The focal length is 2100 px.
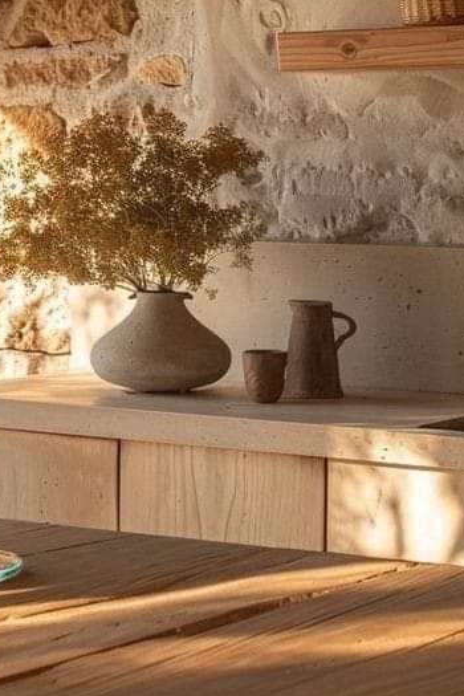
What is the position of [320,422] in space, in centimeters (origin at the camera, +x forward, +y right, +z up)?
(361, 15, -13)

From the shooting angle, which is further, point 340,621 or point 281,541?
point 281,541

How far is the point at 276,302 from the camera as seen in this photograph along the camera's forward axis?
4354mm

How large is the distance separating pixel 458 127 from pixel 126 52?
0.82 m

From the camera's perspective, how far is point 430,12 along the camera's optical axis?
397 cm

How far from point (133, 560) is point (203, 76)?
7.35ft

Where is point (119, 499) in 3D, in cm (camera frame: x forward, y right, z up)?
(384, -20, -28)

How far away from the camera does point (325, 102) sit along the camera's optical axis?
4306mm

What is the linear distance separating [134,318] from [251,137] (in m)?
0.57

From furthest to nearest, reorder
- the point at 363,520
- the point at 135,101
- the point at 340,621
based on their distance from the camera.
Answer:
1. the point at 135,101
2. the point at 363,520
3. the point at 340,621

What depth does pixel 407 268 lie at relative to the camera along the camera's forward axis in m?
4.17

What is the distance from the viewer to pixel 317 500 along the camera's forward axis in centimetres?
358

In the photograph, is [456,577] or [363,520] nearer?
[456,577]

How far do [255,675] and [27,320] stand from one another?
296 centimetres

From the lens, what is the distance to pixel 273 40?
4.35m

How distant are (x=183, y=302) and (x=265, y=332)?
35cm

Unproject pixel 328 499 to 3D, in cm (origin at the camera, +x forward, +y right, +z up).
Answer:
(358, 16, -26)

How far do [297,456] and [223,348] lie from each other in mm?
526

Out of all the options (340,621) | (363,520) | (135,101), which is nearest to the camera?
(340,621)

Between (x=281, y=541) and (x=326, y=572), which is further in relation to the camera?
(x=281, y=541)

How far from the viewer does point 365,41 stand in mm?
4053

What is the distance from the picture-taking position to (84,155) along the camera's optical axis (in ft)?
13.2

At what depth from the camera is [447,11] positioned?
3942mm
